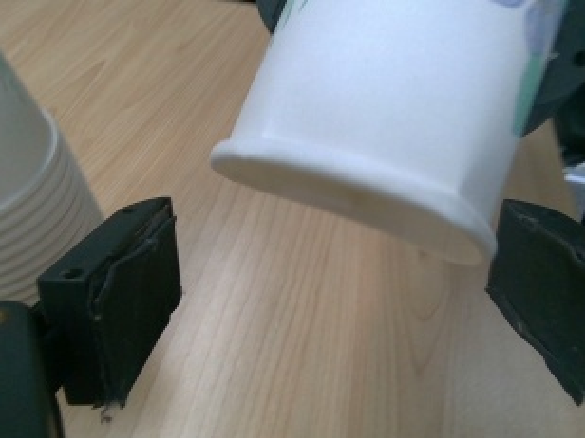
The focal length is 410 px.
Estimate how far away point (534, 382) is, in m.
0.20
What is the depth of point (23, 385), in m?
0.05
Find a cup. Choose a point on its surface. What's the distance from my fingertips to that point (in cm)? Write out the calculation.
Where the fingertips would meet: pixel (346, 235), depth ≈ 11.2 cm
Cup: pixel (386, 109), depth ≈ 6.6 cm
Forward = object depth - fingertip depth = 6.6 - 11.2 = -4.6 cm
Right of the fingertips ≈ 0.2 cm
Down from the fingertips ≈ -2.1 cm
Straight-line distance = √(forward² + right² + down²) = √((-4.6)² + 0.2² + (-2.1)²) = 5.1 cm
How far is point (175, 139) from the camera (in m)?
0.30
